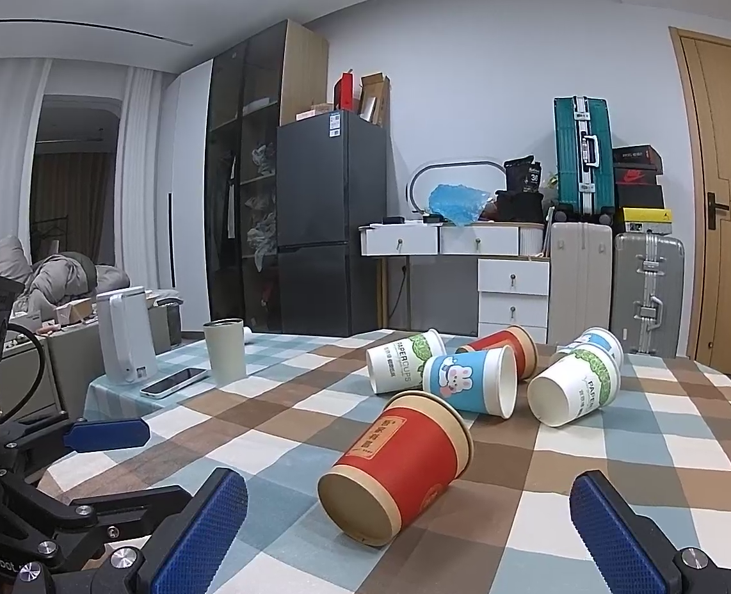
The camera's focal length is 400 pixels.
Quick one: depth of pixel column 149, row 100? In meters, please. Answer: 2.750 m
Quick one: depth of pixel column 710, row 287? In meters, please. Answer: 1.626 m
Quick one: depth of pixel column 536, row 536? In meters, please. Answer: 0.186 m
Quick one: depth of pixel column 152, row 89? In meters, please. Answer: 2.745 m
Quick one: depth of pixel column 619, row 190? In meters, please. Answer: 1.587 m
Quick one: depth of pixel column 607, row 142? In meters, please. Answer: 1.515 m
